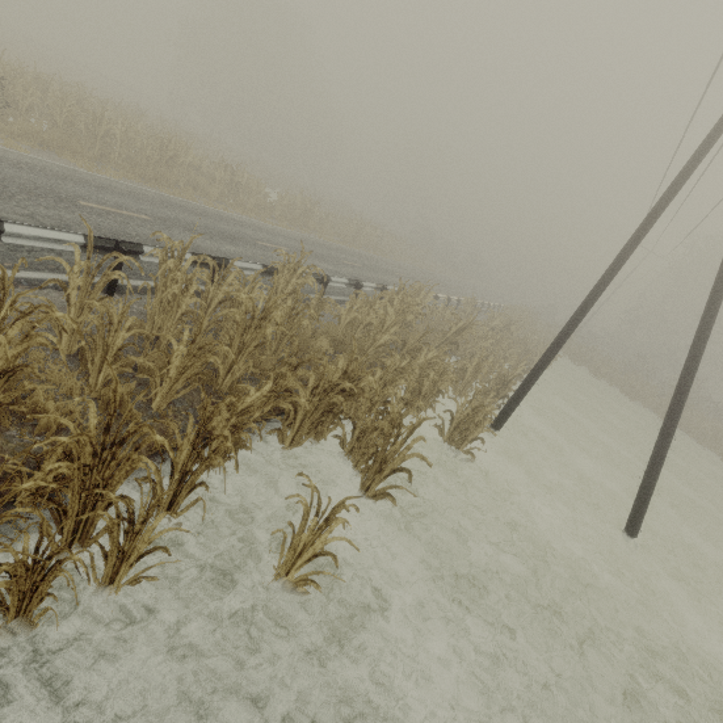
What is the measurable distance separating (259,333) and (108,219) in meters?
6.41

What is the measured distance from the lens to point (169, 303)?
20.9 ft

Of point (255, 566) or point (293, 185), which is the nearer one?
point (255, 566)

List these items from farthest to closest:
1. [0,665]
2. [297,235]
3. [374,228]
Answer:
[374,228], [297,235], [0,665]

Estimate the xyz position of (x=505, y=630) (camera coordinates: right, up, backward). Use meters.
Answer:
(1.98, -3.68, -5.80)

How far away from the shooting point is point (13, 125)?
1276 cm

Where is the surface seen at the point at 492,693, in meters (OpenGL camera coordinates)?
(1.51, -3.80, -4.87)

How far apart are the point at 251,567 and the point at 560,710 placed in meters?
4.14

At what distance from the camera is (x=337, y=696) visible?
405cm

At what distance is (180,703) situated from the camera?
3.43 m

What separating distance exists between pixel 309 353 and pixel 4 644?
20.3 feet

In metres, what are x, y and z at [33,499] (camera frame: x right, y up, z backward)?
(-2.75, -1.15, -3.62)

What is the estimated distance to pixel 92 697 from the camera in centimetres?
321

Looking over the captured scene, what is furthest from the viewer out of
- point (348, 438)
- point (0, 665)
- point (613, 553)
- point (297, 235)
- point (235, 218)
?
point (297, 235)

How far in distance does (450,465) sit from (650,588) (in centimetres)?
484

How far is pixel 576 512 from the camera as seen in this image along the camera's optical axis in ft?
34.0

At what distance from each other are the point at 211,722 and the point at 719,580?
523 inches

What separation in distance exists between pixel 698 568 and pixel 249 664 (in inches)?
489

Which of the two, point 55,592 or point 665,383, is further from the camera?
point 665,383

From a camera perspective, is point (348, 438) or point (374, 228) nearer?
point (348, 438)

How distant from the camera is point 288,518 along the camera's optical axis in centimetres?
560
